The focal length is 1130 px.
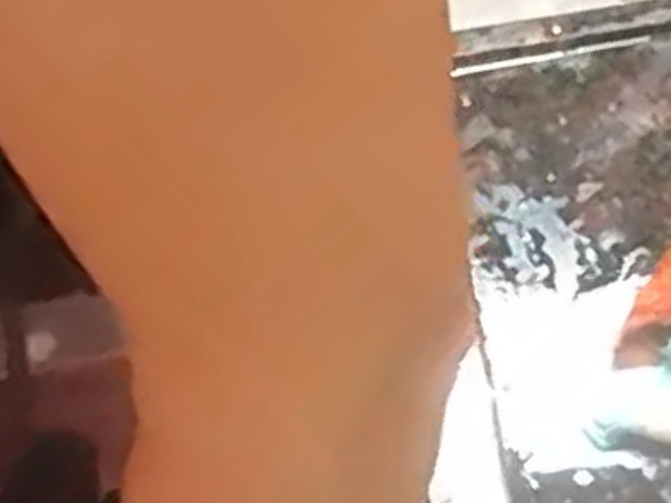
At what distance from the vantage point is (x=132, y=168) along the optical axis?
211mm

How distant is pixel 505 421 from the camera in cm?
36.6

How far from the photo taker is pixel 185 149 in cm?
20.9

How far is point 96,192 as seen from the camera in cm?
21.4

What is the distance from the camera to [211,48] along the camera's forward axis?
0.199 meters

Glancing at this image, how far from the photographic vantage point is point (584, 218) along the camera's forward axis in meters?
0.389

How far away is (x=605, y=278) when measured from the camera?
0.377 metres

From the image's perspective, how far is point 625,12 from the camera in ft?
1.383
